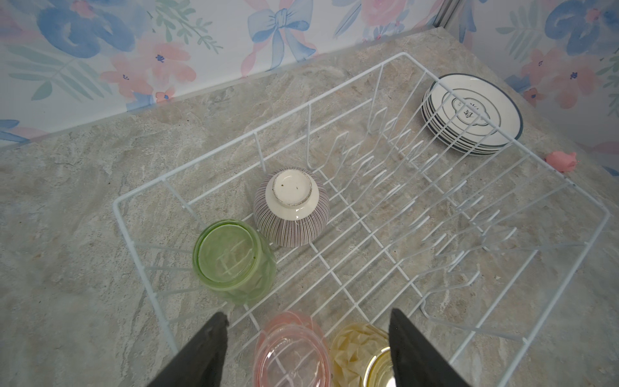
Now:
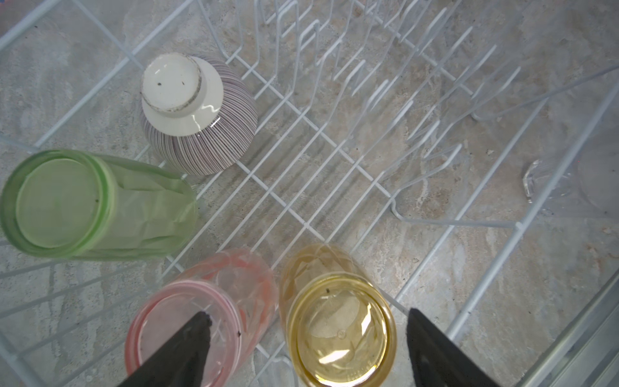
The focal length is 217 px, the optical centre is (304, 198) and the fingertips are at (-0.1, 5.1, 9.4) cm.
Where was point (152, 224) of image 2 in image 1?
[262, 279]
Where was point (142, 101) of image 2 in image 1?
[266, 191]
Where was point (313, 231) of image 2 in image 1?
[361, 312]
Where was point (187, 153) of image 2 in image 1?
[285, 231]
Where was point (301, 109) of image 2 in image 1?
[358, 213]
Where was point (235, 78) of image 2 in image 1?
[324, 188]
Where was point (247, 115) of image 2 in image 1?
[327, 214]
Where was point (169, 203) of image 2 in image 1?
[271, 266]
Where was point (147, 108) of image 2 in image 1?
[271, 197]
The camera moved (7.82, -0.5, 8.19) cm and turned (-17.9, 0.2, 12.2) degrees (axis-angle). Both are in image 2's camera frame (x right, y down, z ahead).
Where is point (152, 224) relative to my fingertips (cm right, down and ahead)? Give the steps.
Same point in image 1: (262, 279)
Lens distortion: small
Without the rotation = (262, 279) rotated by (17.9, -0.2, -12.2) degrees = (274, 215)
Disparity in x = 274 − 152 = 122 px
Pixels from centre = 274 − 304 = -30 px
Depth = (focal length × move right − pixels from centre × move ahead) / disparity = (217 × 7.82 − (-30) × 8.19) / 122 = (1696.94 − (-245.7)) / 122 = 1942.64 / 122 = 15.9 cm
Right of the camera = (x − centre x) × depth / focal length = (152 − 304) × 15.9 / 217 = -11.1 cm
Down from the camera = (y − centre y) × depth / focal length = (224 − 198) × 15.9 / 217 = 1.9 cm
Offset = (right, down, depth) − fingertips = (-11.1, 1.9, 15.9) − (-0.1, 5.1, 9.4) = (-11.0, -3.2, 6.5) cm
Would the fingertips close on that exact spot? no
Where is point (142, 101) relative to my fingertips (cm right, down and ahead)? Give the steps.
Same point in image 1: (266, 191)
Lens distortion: small
Without the rotation = (266, 191) rotated by (17.9, -0.2, -12.2) degrees = (255, 130)
Disparity in x = 255 − 142 = 113 px
Pixels from centre = 255 − 304 = -49 px
Depth = (focal length × move right − pixels from centre × move ahead) / disparity = (217 × 7.82 − (-49) × 8.19) / 113 = (1696.94 − (-401.31)) / 113 = 2098.25 / 113 = 18.6 cm
Right of the camera ≈ -13.9 cm
Down from the camera ≈ -7.8 cm
Offset = (right, down, depth) − fingertips = (-13.9, -7.8, 18.6) − (-0.1, 5.1, 9.4) = (-13.8, -12.9, 9.2) cm
Would the fingertips close on that exact spot? no
